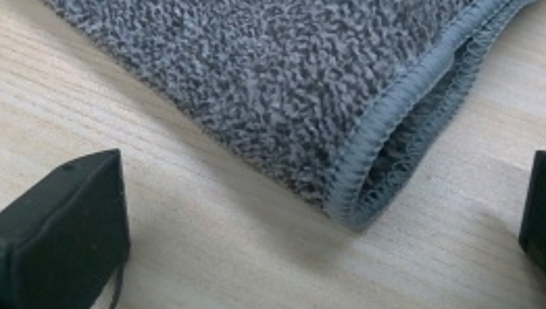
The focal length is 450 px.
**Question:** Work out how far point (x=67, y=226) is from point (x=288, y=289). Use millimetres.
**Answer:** 48 mm

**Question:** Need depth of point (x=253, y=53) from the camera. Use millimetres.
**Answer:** 99 mm

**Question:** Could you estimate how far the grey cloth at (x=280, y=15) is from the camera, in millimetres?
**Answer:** 102 mm

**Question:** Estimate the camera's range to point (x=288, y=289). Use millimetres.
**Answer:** 97 mm

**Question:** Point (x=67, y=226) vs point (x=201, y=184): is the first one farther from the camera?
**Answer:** No

